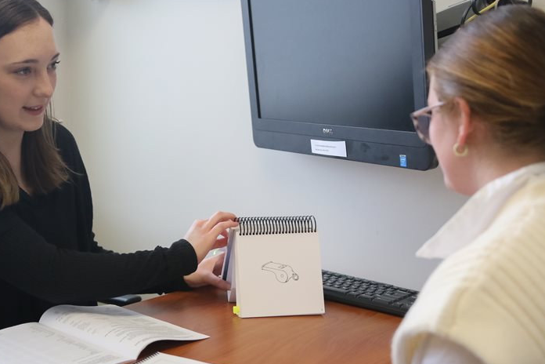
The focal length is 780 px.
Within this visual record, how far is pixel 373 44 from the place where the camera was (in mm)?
1665

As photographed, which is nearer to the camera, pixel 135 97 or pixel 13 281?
pixel 13 281

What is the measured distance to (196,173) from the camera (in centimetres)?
233

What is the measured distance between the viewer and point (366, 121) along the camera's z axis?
5.73 ft

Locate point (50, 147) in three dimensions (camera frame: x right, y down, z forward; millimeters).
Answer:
(-521, -82, 1808)

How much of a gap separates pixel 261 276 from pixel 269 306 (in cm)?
7

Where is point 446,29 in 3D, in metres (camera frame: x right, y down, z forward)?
(0.36, -0.32, 1.64)

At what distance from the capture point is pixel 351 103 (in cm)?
177

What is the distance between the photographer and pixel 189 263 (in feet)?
5.25

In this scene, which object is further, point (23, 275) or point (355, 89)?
point (355, 89)

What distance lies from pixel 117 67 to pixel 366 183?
0.98m

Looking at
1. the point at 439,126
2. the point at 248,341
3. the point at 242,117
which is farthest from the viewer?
the point at 242,117

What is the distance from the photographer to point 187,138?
2328mm

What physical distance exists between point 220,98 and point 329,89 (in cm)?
50

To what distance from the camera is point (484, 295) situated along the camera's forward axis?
0.82 metres

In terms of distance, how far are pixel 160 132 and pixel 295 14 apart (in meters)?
0.74

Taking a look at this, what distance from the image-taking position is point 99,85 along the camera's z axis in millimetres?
2537

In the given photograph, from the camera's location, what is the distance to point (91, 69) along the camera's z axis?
2552 mm

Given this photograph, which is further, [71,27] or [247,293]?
[71,27]

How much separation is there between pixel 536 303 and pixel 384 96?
0.91 meters

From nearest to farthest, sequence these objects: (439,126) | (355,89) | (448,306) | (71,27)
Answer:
(448,306)
(439,126)
(355,89)
(71,27)

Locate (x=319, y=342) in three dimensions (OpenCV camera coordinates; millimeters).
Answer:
(89, 301, 1469)

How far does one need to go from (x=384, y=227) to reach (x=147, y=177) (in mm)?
873
